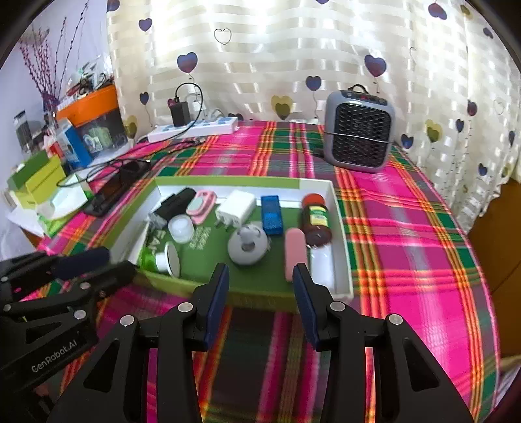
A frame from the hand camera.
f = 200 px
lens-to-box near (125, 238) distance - 8 in
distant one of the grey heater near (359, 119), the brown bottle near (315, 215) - The grey heater
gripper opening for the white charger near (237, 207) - 2 in
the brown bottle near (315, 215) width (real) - 1 in
